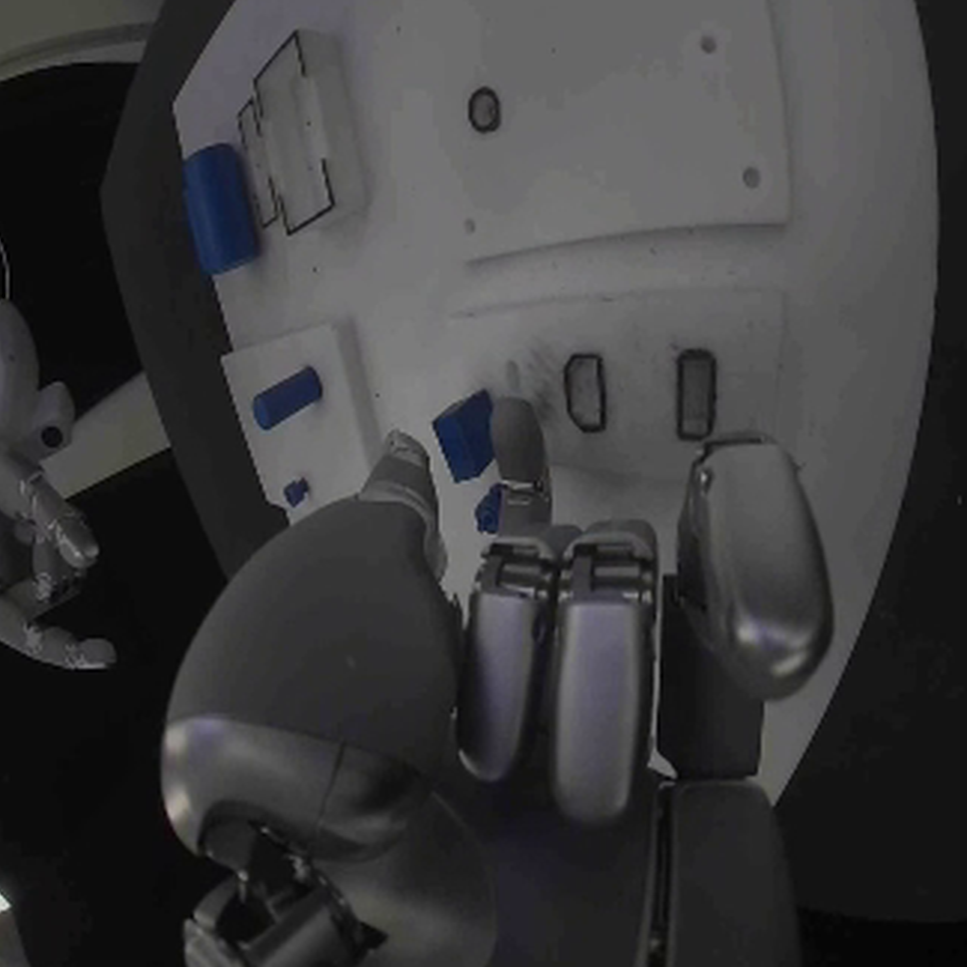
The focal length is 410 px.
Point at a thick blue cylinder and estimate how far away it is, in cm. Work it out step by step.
Location: (222, 228)
Endpoints: (206, 147), (230, 267)
Apparent span = sqrt((230 - 206)^2 + (267 - 147)^2) = 122 px
Real span: about 5.8 cm
Depth = focal length * real span / apparent span = 410 * 5.8 / 122 = 19.5 cm
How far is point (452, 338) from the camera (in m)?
0.155
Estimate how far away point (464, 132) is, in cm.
11.7
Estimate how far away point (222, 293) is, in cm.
25.5
